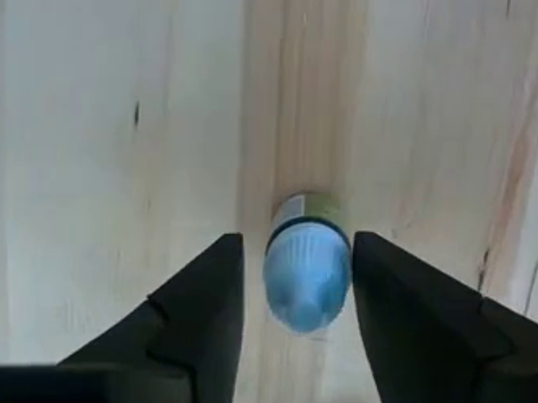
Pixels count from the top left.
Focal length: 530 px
the small upright bottle depth from viewpoint (cm): 10
